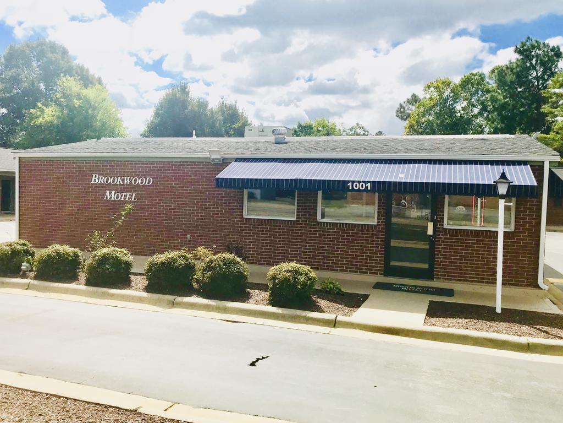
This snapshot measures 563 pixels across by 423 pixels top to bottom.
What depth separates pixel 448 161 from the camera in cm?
1052

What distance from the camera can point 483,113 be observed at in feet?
155

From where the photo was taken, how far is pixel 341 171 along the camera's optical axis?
35.4 ft

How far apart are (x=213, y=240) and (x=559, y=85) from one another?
2849 centimetres

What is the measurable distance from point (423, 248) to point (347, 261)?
1806 mm

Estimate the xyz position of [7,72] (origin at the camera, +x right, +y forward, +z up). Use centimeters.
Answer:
(-3449, 5850, 1747)

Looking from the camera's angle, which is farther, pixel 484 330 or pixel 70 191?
pixel 70 191

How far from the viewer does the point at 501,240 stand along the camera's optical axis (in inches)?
340

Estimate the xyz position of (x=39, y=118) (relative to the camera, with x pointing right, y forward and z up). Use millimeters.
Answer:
(-24095, 46250, 9272)

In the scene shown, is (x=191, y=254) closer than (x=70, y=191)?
Yes

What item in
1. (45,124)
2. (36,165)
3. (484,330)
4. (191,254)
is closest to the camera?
(484,330)

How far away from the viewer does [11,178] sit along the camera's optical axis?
31875 millimetres

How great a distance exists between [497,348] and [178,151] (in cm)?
951

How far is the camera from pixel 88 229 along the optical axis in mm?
13672

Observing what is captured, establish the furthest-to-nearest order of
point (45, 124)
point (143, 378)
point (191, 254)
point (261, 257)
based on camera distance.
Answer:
point (45, 124)
point (261, 257)
point (191, 254)
point (143, 378)

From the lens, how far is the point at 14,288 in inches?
402

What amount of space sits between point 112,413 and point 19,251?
807 centimetres

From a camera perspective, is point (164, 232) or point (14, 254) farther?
point (164, 232)

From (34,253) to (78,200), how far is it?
2.74m

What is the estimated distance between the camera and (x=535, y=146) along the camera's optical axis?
35.9 feet

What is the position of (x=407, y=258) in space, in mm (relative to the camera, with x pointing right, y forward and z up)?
(2994, 11031, -1115)

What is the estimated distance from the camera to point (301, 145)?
13.8 meters

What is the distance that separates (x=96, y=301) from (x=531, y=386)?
7.63 metres
